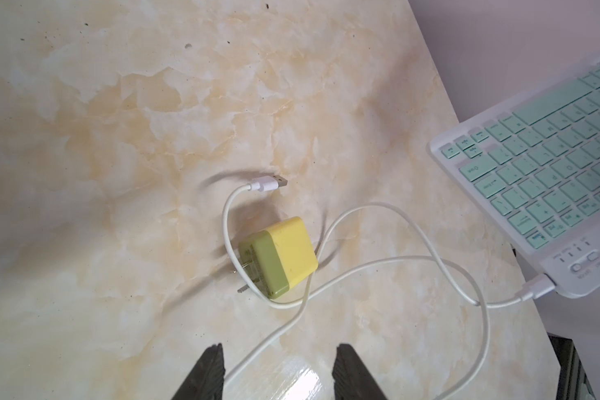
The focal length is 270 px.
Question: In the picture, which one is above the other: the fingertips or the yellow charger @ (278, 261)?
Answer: the yellow charger @ (278, 261)

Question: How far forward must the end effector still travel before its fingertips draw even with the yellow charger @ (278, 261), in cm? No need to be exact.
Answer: 9

